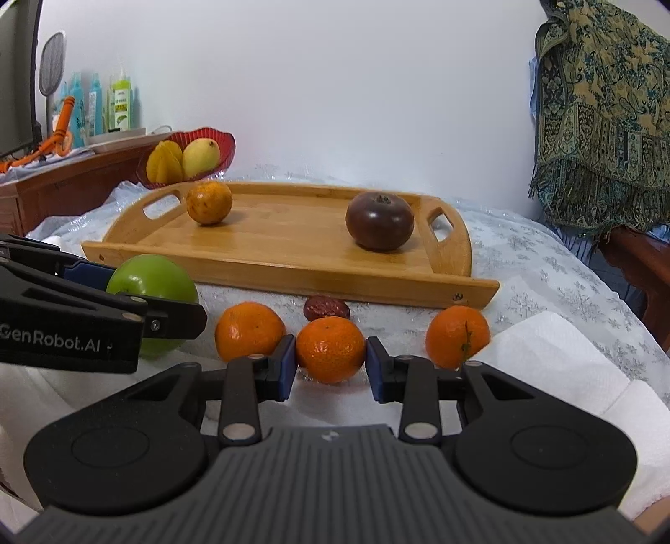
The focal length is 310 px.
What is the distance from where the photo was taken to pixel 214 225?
1.092ft

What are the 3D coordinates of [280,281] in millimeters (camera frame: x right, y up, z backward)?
(-38, -11, -227)

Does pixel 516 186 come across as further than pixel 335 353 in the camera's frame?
Yes

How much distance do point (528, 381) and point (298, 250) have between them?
216 mm

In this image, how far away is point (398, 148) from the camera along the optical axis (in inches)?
27.11

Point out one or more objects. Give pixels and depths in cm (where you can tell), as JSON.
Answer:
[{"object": "dark purple fruit", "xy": [380, 221], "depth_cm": 27.0}, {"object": "small red date", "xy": [327, 308], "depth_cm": 19.9}, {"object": "wooden tray", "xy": [293, 285], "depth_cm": 22.7}, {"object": "speckled orange", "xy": [208, 202], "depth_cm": 30.8}, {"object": "wooden cabinet", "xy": [63, 184]}]

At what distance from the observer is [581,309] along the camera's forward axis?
233 mm

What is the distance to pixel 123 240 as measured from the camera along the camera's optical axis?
27.1 centimetres

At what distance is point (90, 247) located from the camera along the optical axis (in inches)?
9.40

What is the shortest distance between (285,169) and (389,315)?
636 millimetres

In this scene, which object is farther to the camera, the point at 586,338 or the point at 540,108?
the point at 540,108

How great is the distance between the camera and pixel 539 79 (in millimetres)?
501

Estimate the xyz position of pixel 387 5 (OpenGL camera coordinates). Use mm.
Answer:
(131, 616, -530)

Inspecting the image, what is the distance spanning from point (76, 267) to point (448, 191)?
0.742 m

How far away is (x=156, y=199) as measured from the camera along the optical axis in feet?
1.123

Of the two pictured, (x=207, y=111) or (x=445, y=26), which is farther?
(x=207, y=111)

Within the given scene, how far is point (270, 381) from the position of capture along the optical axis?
0.094m

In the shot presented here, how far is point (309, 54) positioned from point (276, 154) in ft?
0.893
